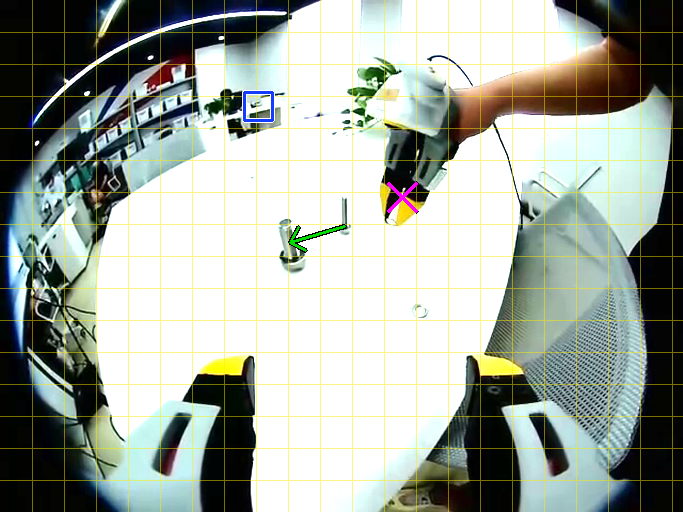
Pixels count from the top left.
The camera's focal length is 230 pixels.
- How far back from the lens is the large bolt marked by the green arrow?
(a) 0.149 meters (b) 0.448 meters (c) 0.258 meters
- (c) 0.258 meters
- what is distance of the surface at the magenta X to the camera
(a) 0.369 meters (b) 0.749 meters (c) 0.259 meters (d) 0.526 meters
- (c) 0.259 meters
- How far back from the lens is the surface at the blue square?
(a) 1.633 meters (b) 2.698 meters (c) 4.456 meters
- (b) 2.698 meters
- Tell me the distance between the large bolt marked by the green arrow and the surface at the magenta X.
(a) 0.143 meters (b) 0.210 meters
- (a) 0.143 meters
